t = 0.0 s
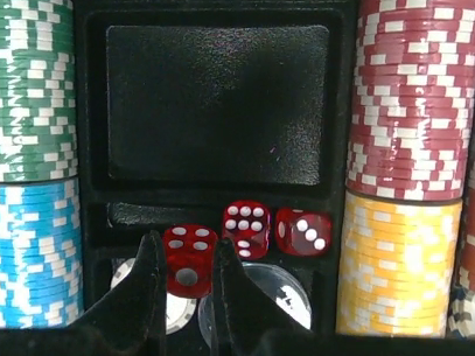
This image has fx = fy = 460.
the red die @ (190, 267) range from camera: 12.9 centimetres.
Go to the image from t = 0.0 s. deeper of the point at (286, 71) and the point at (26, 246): The point at (286, 71).
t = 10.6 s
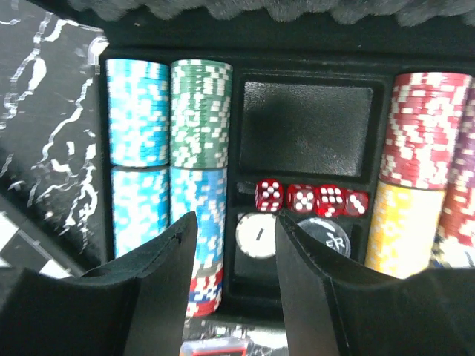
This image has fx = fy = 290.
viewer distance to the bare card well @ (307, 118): 21.2 centimetres.
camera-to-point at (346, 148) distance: 21.4 centimetres.
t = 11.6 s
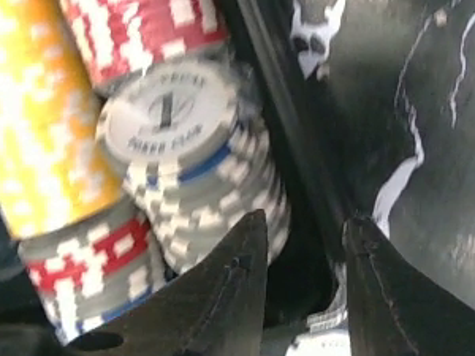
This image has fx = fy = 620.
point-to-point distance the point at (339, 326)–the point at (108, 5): 12.8 centimetres.
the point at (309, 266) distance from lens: 17.6 centimetres.
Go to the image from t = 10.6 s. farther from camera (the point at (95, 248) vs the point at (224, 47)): The point at (95, 248).
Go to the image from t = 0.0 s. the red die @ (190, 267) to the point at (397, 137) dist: 8.0 centimetres.
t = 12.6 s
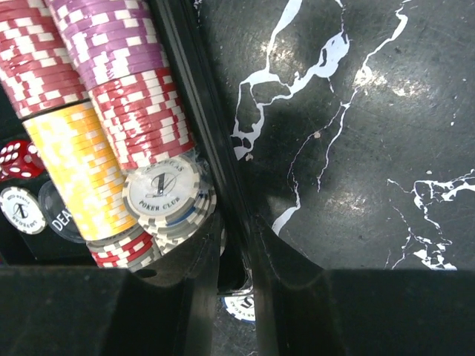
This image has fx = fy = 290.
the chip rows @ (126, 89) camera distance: 11.8 centimetres.
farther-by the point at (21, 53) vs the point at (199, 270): 4.6 centimetres.
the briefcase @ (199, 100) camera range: 12.3 centimetres.
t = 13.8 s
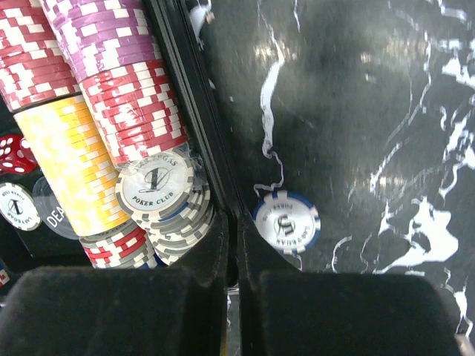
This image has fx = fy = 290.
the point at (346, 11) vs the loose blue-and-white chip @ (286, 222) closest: The point at (346, 11).
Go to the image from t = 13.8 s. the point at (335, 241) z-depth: 17.0 centimetres.
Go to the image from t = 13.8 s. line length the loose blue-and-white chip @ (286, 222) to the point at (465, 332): 12.6 centimetres.
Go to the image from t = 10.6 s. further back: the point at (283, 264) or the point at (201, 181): The point at (201, 181).
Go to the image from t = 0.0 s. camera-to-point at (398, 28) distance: 15.1 centimetres.
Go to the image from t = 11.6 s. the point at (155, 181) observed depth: 16.4 centimetres.
